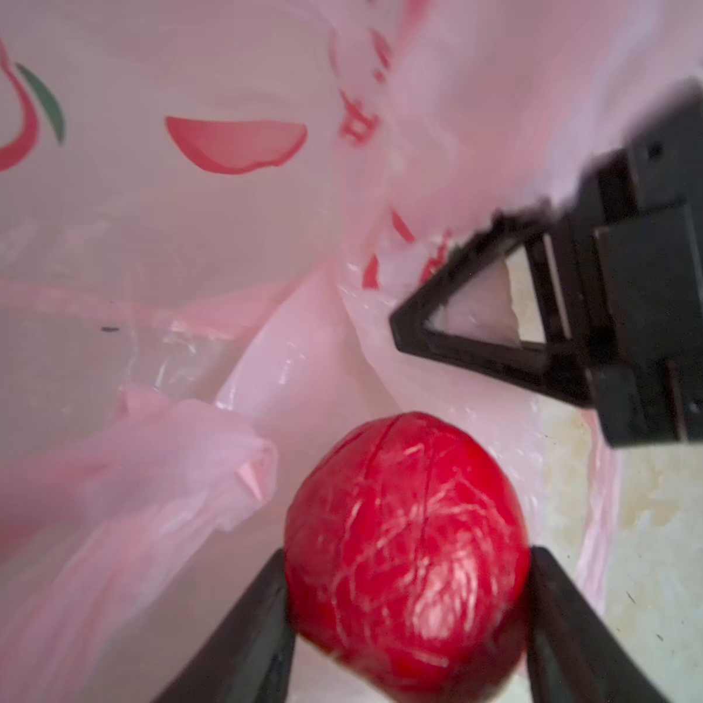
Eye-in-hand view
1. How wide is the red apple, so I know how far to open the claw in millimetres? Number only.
47
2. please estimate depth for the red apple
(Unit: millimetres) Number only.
74
